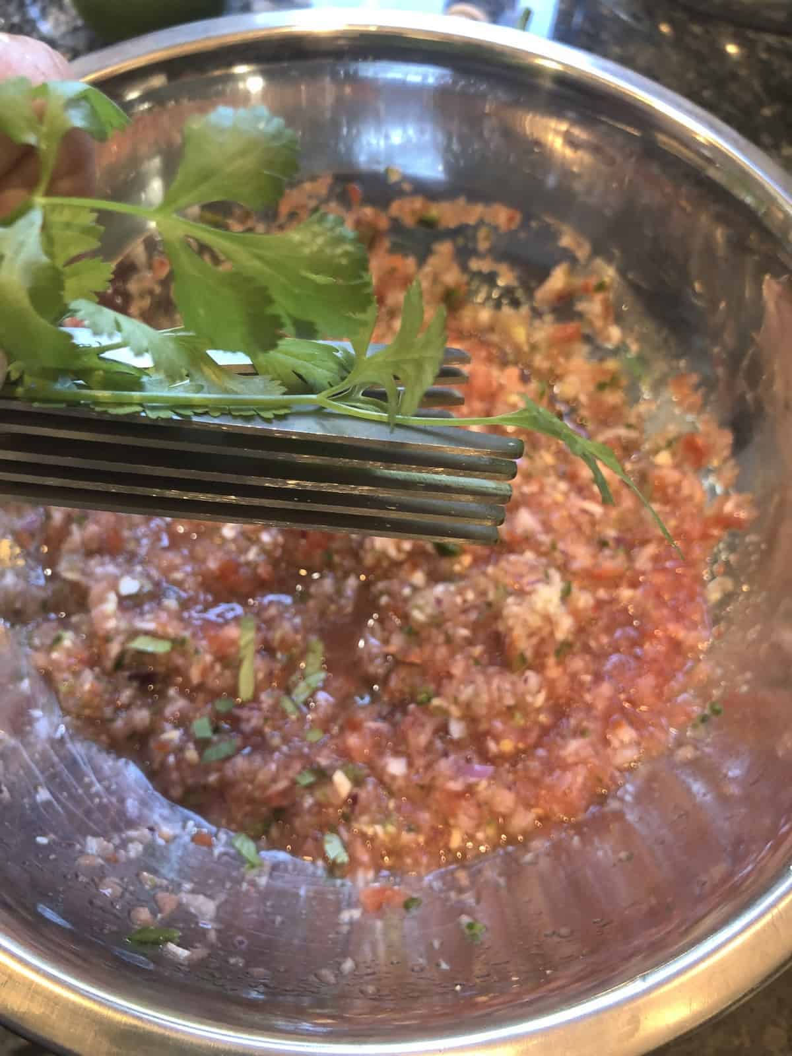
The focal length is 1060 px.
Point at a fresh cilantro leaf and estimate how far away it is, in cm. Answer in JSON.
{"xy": [167, 351], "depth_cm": 19.0}
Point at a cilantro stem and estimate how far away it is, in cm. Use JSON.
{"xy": [166, 398], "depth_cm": 19.4}
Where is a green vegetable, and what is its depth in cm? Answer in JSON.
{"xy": [247, 658], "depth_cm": 25.6}
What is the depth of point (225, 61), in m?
0.271
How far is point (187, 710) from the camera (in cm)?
25.1
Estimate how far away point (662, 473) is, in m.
0.278
